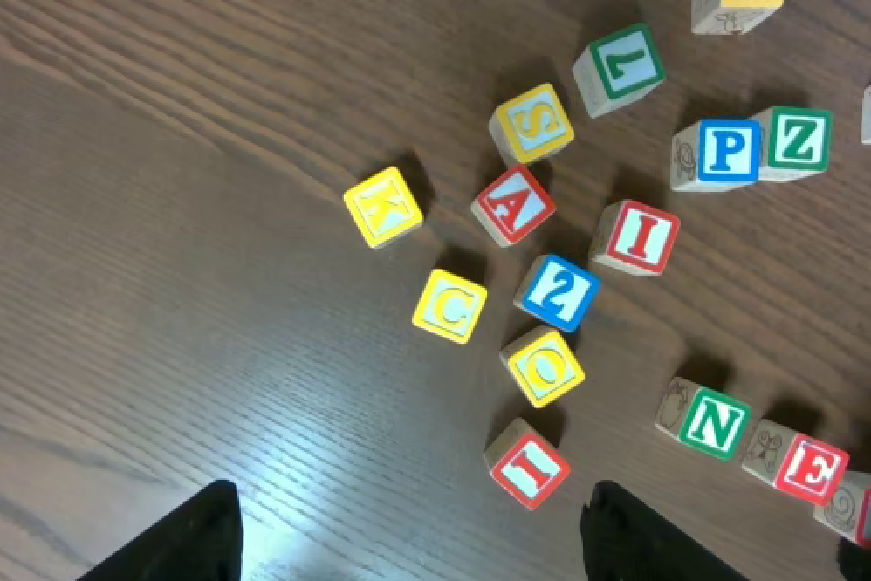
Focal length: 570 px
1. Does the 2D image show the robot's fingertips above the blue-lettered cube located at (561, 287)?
No
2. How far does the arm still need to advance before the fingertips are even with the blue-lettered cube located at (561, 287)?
Approx. 18.4 cm
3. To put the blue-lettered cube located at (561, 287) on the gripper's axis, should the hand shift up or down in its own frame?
Down
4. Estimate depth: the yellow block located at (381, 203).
Approx. 27.5 cm
